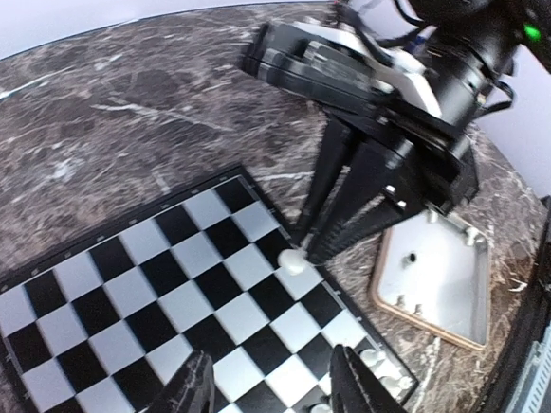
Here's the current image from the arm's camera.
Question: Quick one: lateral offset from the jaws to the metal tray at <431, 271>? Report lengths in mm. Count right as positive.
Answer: +191

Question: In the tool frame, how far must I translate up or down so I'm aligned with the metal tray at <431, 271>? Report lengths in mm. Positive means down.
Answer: +135

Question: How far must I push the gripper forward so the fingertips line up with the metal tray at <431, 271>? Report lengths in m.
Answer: 0.210

